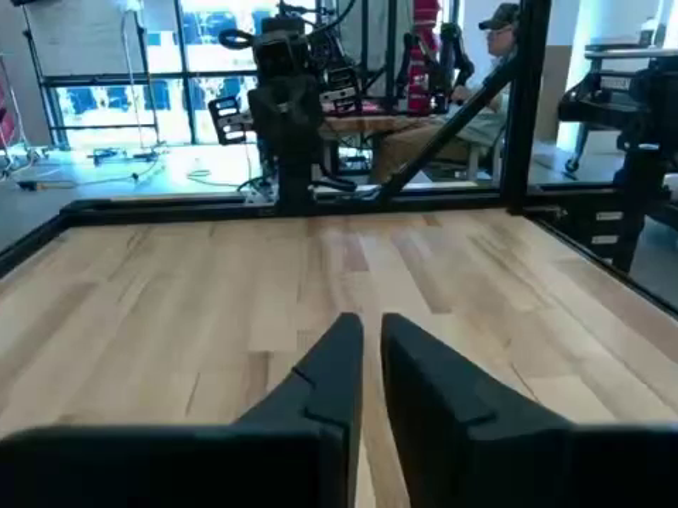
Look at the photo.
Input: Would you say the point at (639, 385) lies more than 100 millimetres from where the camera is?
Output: yep
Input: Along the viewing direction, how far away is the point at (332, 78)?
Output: 57.4 centimetres
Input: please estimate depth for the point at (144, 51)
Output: 402.6 centimetres
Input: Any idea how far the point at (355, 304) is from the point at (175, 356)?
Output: 18.4 centimetres
